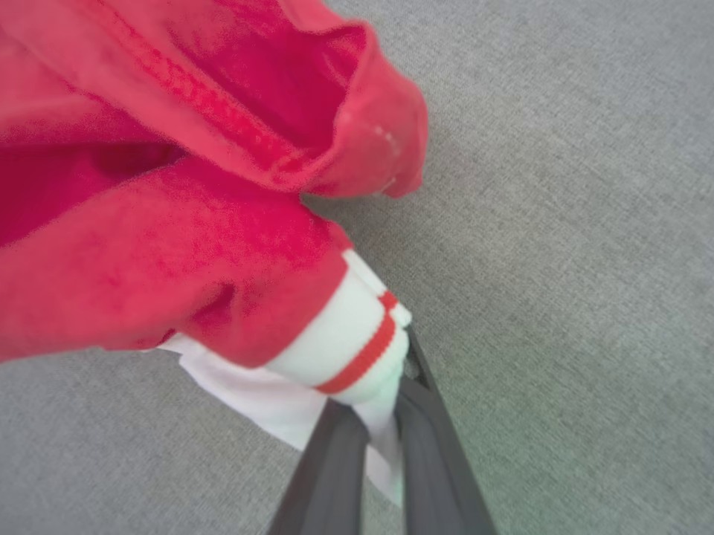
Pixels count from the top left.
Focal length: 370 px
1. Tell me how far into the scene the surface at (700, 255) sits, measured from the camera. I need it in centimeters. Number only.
12.7
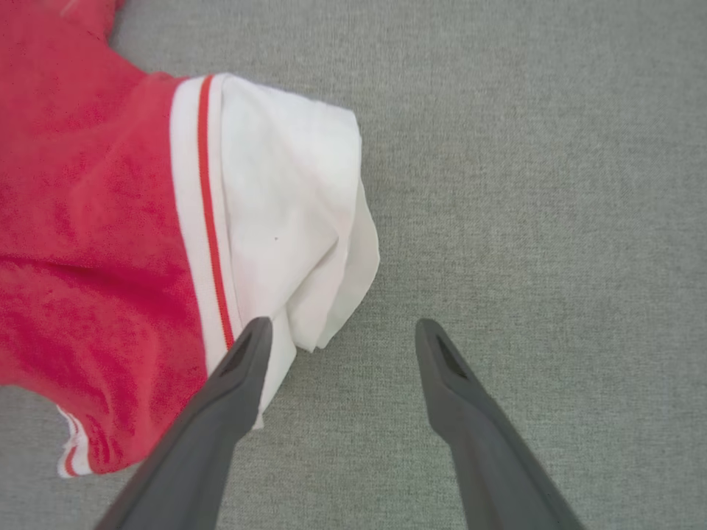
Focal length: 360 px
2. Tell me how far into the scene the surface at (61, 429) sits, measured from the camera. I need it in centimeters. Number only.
15.4
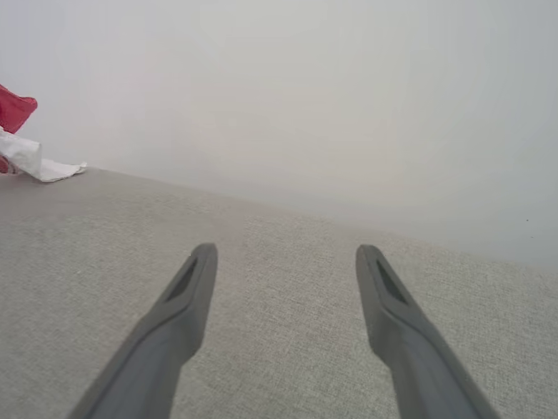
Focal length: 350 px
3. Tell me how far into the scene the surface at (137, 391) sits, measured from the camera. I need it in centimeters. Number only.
6.9
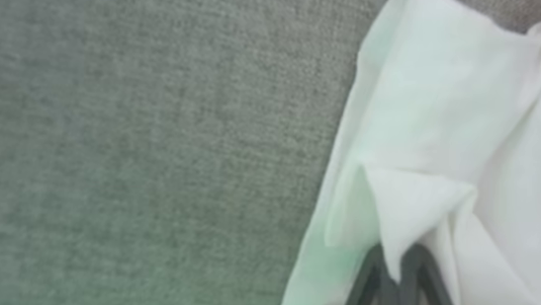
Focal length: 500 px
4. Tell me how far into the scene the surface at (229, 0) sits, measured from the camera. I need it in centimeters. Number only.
10.8
